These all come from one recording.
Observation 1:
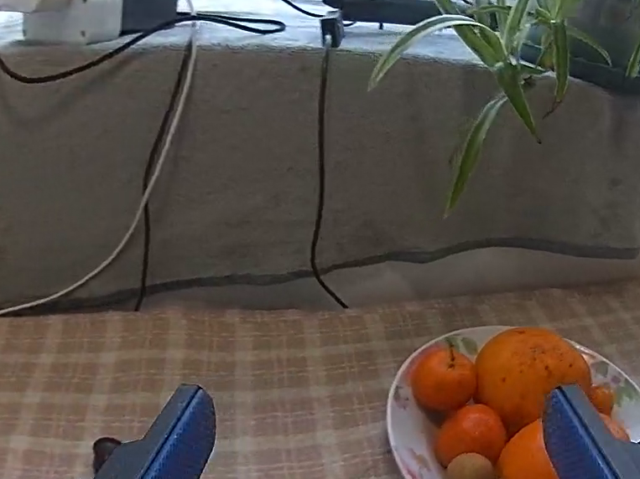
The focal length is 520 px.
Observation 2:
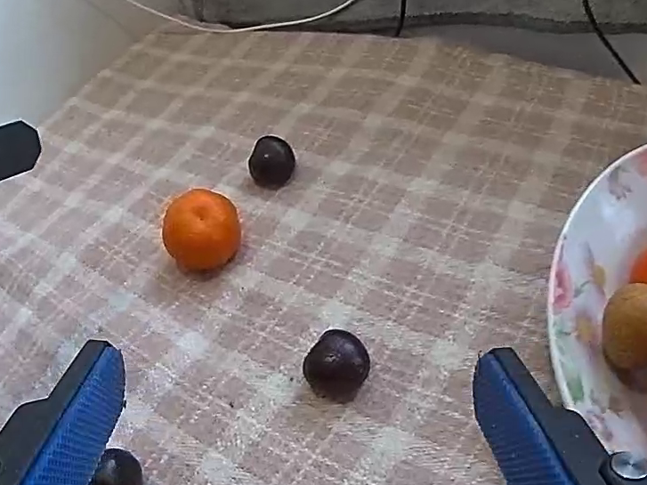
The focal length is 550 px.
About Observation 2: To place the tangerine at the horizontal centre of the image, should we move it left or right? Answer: right
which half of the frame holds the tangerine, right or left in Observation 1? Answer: right
